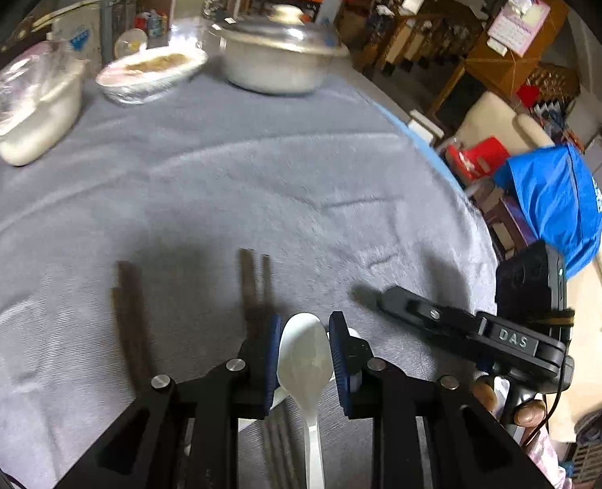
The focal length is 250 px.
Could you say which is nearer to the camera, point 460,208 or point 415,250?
point 415,250

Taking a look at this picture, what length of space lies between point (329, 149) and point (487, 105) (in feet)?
5.529

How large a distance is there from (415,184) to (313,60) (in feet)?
0.769

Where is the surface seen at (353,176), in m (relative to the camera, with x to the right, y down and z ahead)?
(0.062, -0.080, 0.277)

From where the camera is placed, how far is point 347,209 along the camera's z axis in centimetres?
24.6

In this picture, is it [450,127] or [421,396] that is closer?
[421,396]

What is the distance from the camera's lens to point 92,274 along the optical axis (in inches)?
5.65

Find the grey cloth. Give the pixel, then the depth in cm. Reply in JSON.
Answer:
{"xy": [222, 174], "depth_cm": 22.6}

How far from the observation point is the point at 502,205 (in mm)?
791

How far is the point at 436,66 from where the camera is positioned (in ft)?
6.888

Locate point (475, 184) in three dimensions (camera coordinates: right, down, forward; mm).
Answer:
(1003, -360, 1120)

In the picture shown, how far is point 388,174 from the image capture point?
0.302m

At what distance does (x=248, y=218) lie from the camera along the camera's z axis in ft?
0.687

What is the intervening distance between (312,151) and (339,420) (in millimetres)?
275

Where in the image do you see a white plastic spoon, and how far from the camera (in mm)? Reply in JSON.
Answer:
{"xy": [305, 357], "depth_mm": 116}

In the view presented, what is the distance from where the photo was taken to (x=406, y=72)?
214.2cm

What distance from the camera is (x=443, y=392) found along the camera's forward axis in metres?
0.058

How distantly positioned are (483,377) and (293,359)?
6.77 inches

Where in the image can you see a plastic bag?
(30, 102)

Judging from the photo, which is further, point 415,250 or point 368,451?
point 415,250
